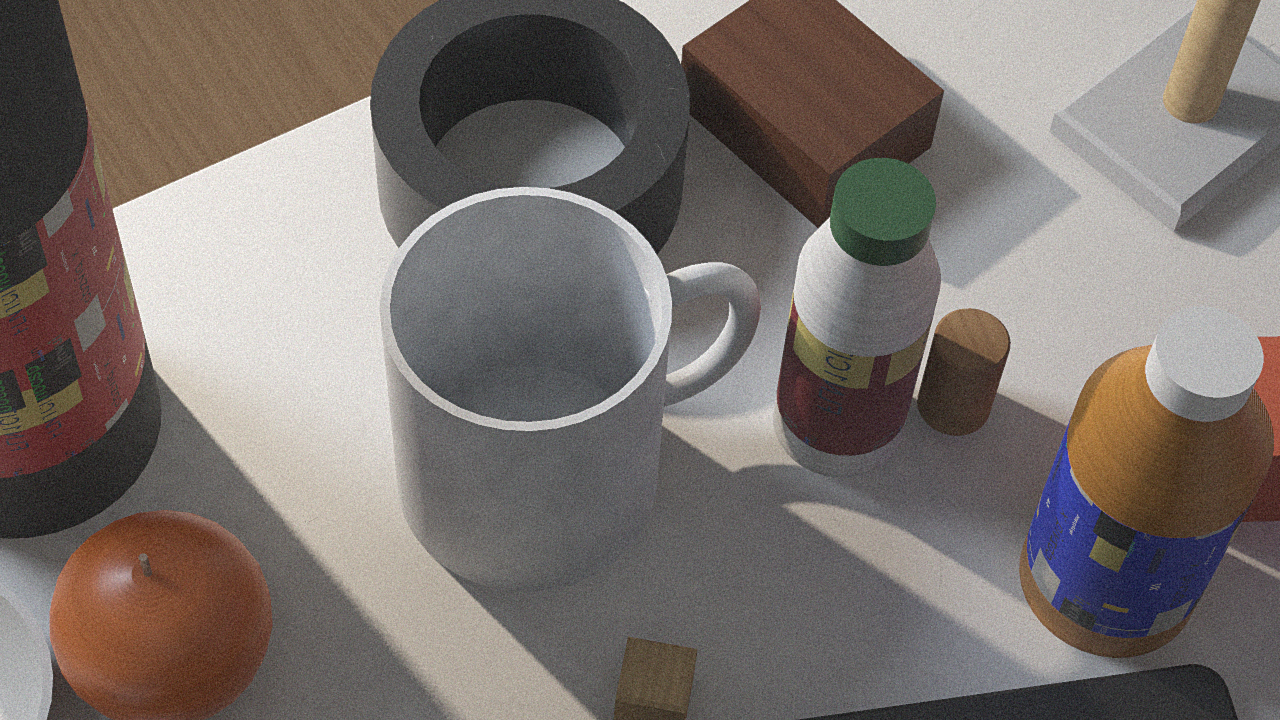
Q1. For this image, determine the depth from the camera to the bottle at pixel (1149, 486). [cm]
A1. 67.5 cm

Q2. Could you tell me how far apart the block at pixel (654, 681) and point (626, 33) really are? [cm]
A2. 23.6 cm

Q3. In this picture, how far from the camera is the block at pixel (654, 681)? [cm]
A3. 72.4 cm

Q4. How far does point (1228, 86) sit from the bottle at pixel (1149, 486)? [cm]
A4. 24.5 cm

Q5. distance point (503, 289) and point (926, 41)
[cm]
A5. 22.2 cm

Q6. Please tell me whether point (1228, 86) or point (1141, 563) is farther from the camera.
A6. point (1228, 86)

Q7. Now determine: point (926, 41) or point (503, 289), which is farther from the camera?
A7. point (926, 41)

